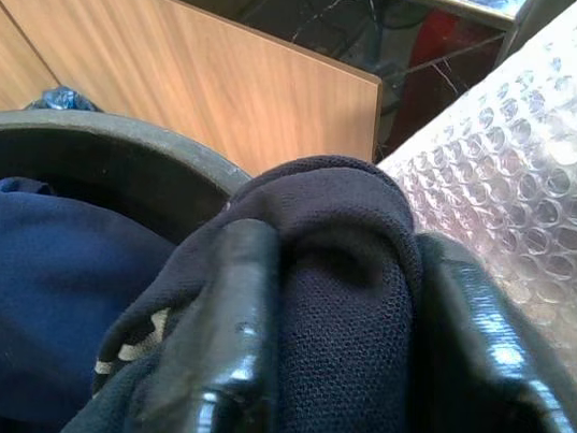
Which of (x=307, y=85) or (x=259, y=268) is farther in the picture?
(x=307, y=85)

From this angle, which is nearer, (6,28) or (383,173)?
(383,173)

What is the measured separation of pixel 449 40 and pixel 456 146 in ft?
0.646

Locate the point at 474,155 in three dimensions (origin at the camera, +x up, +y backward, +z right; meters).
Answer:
(0.023, -0.160, 0.069)

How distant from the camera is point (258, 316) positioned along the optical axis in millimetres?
67

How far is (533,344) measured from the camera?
2.35 inches

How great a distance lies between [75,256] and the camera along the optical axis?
7.28 inches

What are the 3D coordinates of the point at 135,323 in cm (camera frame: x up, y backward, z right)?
(-2.8, -11.6, -4.0)

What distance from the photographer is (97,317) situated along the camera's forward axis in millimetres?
177

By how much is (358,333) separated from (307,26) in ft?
1.297

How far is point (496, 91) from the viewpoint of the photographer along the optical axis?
0.156 m

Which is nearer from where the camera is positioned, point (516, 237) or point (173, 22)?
point (516, 237)

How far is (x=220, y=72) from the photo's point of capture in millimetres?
571

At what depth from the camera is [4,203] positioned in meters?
0.185

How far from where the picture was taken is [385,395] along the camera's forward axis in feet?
0.222

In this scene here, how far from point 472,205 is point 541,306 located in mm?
41

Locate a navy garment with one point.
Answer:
(29, 277)

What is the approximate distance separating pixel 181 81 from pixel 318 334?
66.2cm
